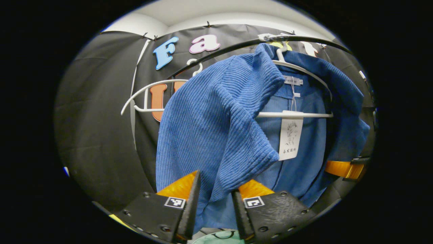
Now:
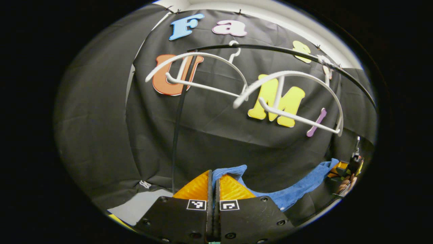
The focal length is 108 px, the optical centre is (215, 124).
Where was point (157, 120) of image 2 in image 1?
hidden
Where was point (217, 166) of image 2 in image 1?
hidden
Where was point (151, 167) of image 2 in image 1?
hidden
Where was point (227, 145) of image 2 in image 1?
hidden
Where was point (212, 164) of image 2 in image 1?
hidden
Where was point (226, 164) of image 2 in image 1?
hidden
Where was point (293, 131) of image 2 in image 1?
hidden
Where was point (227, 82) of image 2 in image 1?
hidden
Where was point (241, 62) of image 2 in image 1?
hidden
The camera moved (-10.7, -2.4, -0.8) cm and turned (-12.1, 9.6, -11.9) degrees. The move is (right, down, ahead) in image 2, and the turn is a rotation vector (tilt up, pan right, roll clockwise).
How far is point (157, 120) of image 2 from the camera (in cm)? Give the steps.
Same point in image 1: hidden, so can't triangulate
Depth ≈ 59.6 cm
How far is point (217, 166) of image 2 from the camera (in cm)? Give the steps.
Same point in image 1: hidden, so can't triangulate
Depth ≈ 69.8 cm
